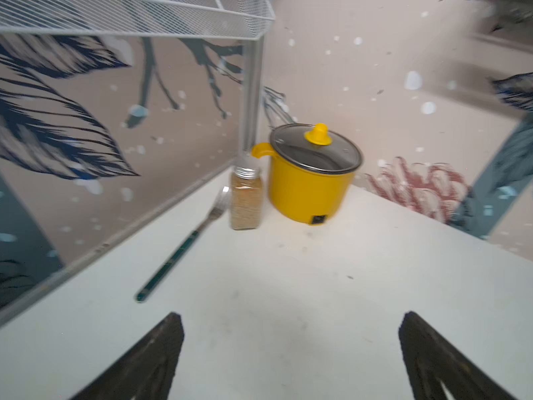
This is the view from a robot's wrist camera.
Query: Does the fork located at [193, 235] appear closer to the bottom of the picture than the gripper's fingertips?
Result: no
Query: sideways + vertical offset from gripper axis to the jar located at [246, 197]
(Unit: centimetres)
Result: left 6.7 cm; down 7.1 cm
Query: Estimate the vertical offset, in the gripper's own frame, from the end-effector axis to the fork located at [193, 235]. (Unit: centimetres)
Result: down 12.7 cm
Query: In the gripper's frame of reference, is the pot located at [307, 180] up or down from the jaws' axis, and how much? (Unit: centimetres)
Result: down 5.6 cm
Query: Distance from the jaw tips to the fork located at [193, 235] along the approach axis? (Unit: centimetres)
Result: 23.1 cm
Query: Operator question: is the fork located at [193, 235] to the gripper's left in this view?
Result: yes
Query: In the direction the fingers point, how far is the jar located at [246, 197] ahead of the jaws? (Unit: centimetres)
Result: 24.5 cm
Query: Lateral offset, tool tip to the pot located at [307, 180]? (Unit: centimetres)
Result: right 2.9 cm
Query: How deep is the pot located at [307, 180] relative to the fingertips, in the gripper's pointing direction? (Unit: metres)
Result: 0.272 m
